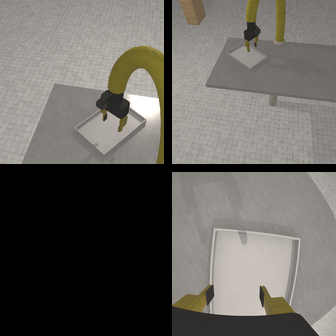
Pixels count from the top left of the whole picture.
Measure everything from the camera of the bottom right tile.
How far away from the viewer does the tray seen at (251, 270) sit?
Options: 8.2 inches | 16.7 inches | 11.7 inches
8.2 inches

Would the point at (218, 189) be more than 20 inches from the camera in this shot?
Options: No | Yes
No

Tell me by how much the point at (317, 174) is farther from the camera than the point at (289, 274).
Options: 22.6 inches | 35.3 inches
35.3 inches

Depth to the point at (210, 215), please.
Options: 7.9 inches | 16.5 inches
7.9 inches

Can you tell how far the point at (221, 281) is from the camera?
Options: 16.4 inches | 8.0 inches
8.0 inches

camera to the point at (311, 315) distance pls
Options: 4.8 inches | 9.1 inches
9.1 inches

